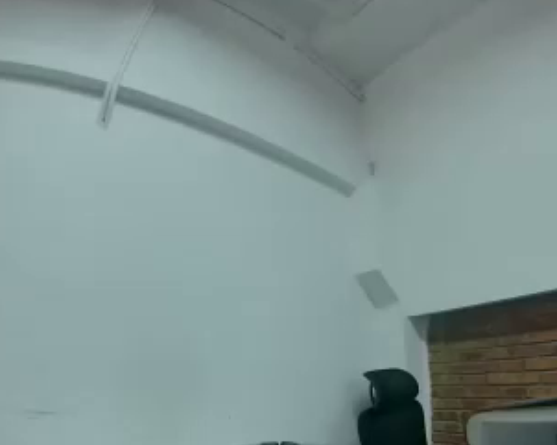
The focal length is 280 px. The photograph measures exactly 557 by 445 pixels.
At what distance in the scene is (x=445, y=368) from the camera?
1.145m

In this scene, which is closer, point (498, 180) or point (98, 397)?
point (98, 397)

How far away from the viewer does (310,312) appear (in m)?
1.143

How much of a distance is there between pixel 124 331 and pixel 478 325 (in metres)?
1.501

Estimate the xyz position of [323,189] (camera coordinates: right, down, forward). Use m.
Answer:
(0.243, -0.184, 1.544)

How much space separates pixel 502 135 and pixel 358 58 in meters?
1.211

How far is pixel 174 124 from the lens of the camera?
1155mm

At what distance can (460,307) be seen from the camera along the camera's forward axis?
3.588ft

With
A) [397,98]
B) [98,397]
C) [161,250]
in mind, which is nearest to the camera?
[98,397]

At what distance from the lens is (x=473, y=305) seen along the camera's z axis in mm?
1054

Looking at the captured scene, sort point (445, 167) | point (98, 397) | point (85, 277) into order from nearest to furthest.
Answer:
1. point (98, 397)
2. point (85, 277)
3. point (445, 167)

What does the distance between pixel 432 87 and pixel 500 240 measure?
43.18 inches

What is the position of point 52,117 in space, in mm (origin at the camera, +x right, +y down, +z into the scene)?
(-800, -429, 870)

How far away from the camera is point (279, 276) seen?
1.128 meters

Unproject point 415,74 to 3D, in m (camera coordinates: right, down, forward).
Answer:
(0.912, -1.045, 1.801)

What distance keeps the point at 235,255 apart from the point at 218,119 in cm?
61.1

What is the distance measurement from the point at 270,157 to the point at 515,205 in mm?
1157

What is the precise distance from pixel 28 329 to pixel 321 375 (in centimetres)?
106.4

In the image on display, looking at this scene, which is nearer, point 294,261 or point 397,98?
point 294,261

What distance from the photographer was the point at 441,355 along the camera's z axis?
1.190 m

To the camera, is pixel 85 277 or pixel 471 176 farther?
pixel 471 176

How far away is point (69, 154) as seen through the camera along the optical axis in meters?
0.855

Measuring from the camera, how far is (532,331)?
92.3cm
